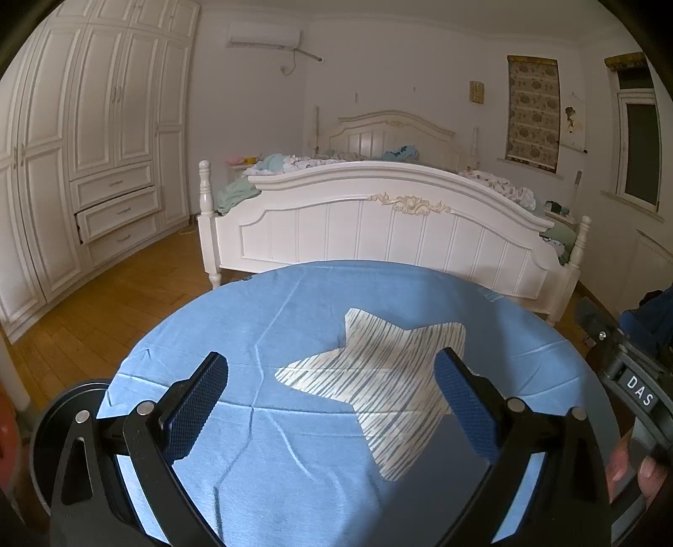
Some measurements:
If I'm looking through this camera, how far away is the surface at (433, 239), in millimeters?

1005

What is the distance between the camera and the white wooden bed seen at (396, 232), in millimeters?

1026

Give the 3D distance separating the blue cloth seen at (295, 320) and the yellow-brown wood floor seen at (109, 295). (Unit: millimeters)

1607

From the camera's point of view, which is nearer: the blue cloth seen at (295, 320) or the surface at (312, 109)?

blue cloth seen at (295, 320)

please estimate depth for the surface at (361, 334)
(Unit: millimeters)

289

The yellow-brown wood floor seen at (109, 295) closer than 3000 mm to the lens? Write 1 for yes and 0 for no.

1

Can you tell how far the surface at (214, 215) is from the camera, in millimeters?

1139

